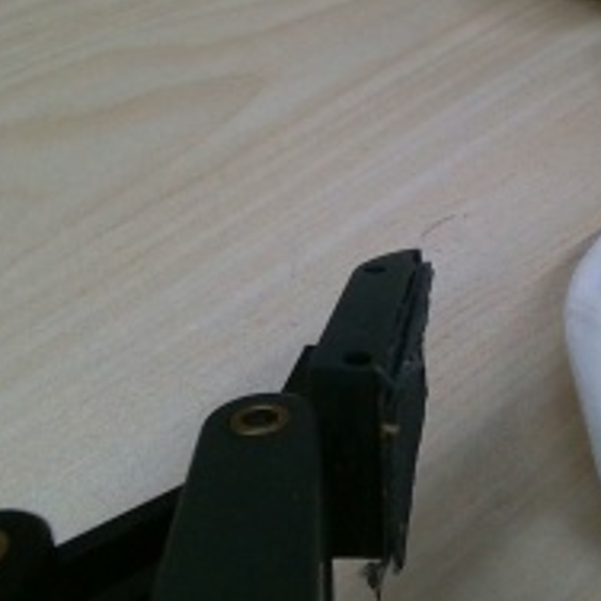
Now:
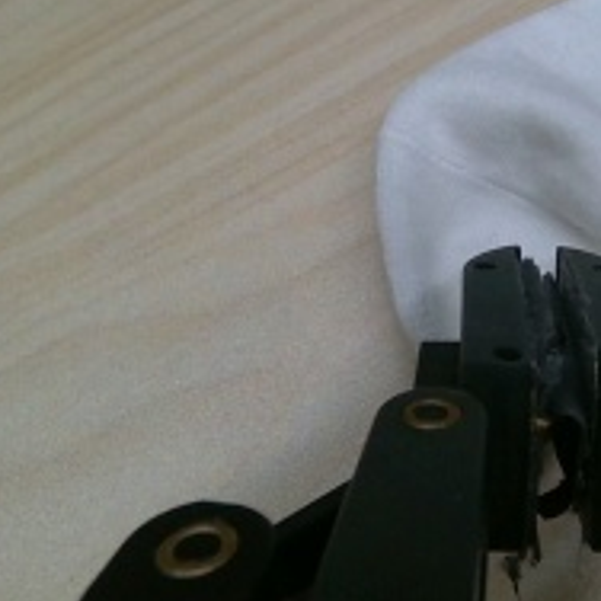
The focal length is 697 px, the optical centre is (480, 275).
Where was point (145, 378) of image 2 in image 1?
[160, 77]
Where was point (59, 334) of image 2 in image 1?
[102, 51]
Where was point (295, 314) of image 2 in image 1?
[262, 51]
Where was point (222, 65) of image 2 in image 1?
out of view
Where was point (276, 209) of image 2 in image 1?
out of view
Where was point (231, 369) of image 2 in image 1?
[218, 76]
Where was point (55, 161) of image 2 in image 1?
out of view
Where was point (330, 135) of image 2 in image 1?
out of view
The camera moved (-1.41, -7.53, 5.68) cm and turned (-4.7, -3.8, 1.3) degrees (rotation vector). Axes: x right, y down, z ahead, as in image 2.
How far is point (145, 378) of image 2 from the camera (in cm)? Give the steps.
Match in image 1: (160, 77)
Lens distortion: small
With the camera's turn undone = (160, 77) rotated by (4.7, 3.8, -1.3) degrees = (202, 27)
Shift in y = 27 - 378 = -351 px
Pixels from centre = 27 - 275 = -248 px
Depth = (focal length * move down - pixels from centre * move ahead) / shift = (697 * (-7.53) - (-248) * 5.68) / (-351) = (-5248.41 - (-1408.64)) / (-351) = -3839.77 / (-351) = 10.9 cm
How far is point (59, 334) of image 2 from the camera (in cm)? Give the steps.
Match in image 1: (102, 51)
Lens distortion: small
With the camera's turn undone = (102, 51) rotated by (4.7, 3.8, -1.3) degrees = (144, 3)
Shift in y = 3 - 334 = -331 px
Pixels from centre = 3 - 275 = -272 px
Depth = (focal length * move down - pixels from centre * move ahead) / shift = (697 * (-7.53) - (-272) * 5.68) / (-331) = (-5248.41 - (-1544.96)) / (-331) = -3703.45 / (-331) = 11.2 cm
